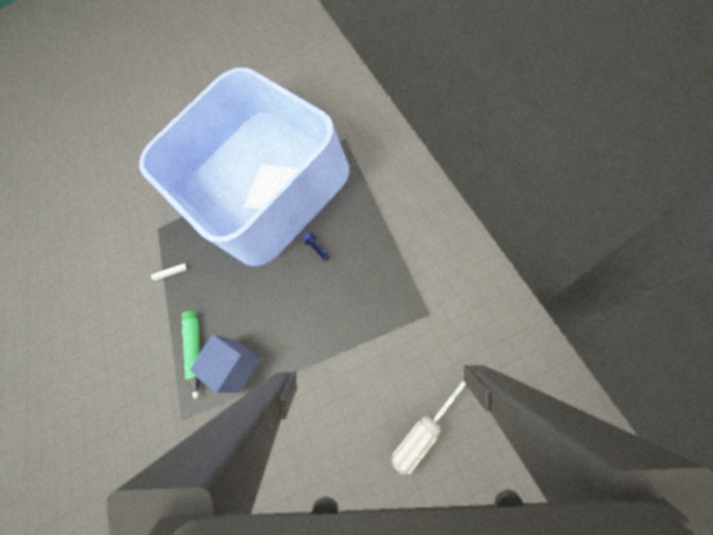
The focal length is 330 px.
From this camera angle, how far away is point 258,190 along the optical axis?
1.618ft

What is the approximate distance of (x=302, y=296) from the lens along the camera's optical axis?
42.4 centimetres

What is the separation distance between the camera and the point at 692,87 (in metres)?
1.02

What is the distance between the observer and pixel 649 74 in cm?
107.3

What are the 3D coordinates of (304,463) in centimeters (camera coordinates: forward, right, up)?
(35.7, -5.7, -21.5)

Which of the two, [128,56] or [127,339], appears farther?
[128,56]

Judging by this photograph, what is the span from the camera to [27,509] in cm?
41.3

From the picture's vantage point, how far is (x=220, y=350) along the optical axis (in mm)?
372

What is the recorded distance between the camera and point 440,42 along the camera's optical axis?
1.33 m

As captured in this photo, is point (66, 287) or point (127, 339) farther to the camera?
point (66, 287)

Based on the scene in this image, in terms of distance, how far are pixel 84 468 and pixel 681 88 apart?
5.637 feet

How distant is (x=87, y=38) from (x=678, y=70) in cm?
171.9

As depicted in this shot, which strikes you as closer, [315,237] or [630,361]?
[315,237]

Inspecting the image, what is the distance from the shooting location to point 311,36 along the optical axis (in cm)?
60.0

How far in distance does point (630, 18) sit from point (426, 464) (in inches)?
64.67

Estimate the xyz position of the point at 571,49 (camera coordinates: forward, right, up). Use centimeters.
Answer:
(117.6, 77.7, 78.7)

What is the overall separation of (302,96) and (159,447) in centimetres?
55.4
